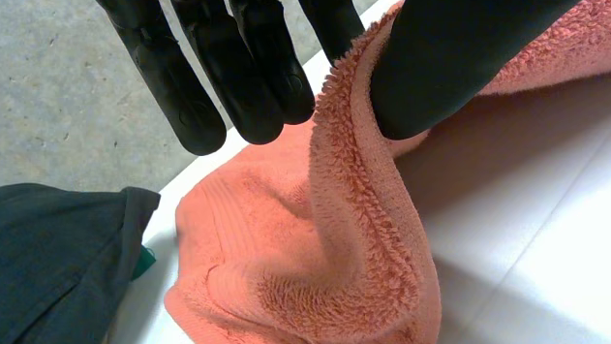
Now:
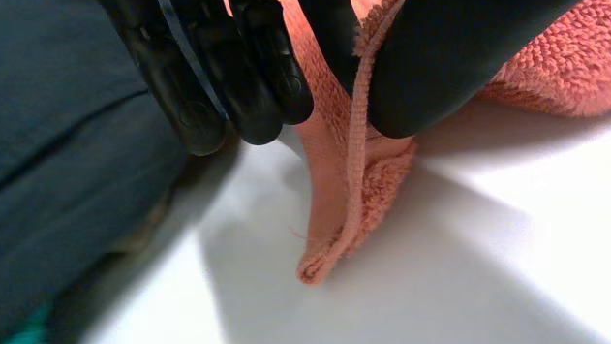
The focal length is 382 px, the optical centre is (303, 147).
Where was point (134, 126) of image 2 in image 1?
[66, 319]
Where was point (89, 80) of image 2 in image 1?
[29, 294]
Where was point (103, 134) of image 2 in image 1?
[42, 334]
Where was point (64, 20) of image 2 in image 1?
[8, 247]
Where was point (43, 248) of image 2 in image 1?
out of view
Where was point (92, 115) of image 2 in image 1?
[33, 322]
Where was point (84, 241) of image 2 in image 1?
out of view
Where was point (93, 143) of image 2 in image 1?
out of view
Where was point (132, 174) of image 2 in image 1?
out of view
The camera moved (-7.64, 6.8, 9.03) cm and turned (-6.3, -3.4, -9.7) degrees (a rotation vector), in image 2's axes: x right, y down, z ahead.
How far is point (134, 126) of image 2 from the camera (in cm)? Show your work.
In image 1: (66, 319)
Lens distortion: small
With the camera's turn undone = (66, 319) rotated by (6.3, 3.4, 9.7) degrees = (84, 229)
Disparity in y = 229 − 126 = 103 px
Pixels from centre = 229 − 147 = 82 px
Depth = (focal length × move down − pixels from centre × move ahead) / disparity = (382 × 6.8 − 82 × 9.03) / 103 = (2597.6 − 740.46) / 103 = 1857.14 / 103 = 18.0 cm
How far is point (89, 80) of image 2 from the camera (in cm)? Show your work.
In image 1: (29, 294)
Lens distortion: small
With the camera's turn undone = (29, 294) rotated by (6.3, 3.4, 9.7) degrees = (53, 200)
Disparity in y = 200 − 80 = 120 px
Pixels from centre = 200 − 147 = 53 px
Depth = (focal length × move down − pixels from centre × move ahead) / disparity = (382 × 6.8 − 53 × 9.03) / 120 = (2597.6 − 478.59) / 120 = 2119.01 / 120 = 17.7 cm
